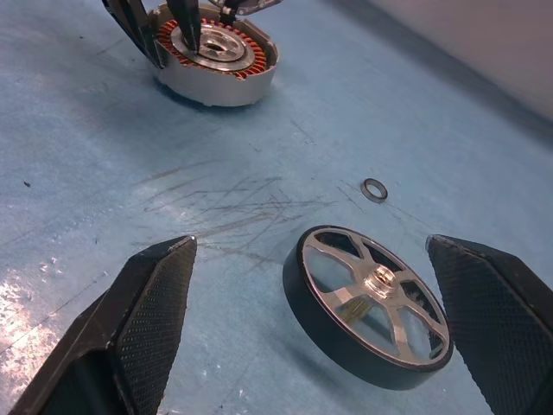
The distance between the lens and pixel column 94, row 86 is 21.0 centimetres.
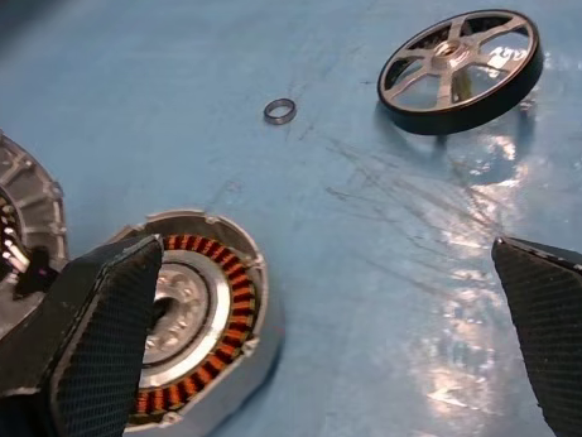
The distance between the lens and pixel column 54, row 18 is 46.1 centimetres.
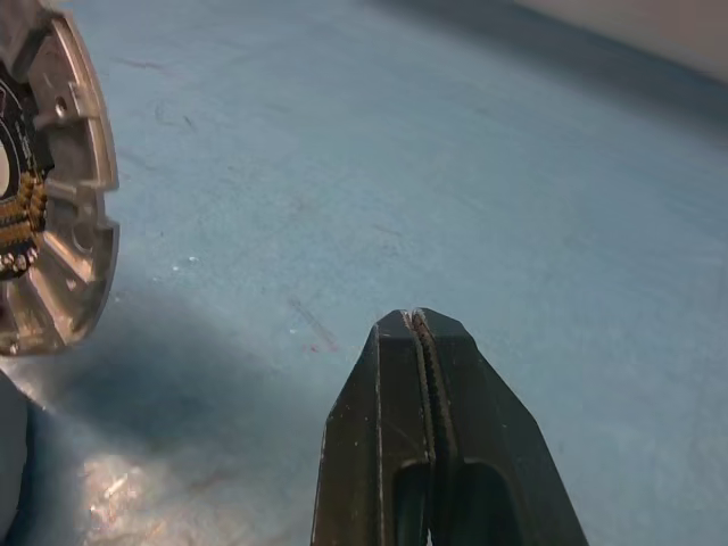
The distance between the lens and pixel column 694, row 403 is 17.8 centimetres.
